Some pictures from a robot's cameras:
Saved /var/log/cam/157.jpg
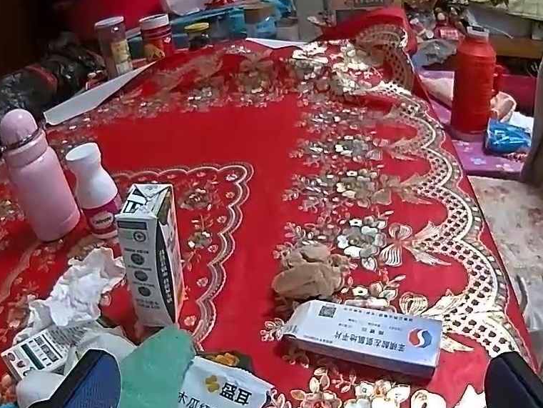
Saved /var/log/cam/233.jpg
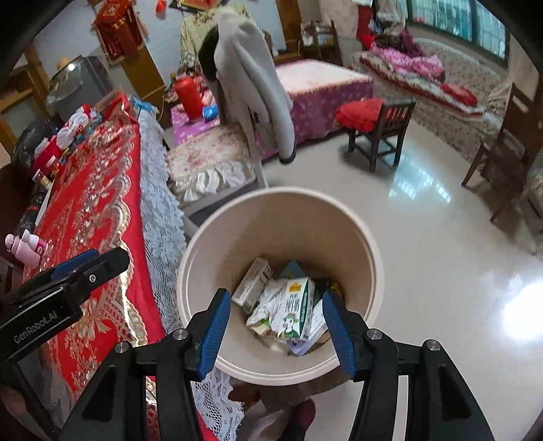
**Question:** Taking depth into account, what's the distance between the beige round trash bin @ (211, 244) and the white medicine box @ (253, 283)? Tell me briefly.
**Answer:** roughly 0.132 meters

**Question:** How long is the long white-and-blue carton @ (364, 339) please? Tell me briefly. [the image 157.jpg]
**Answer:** Around 0.125 meters long.

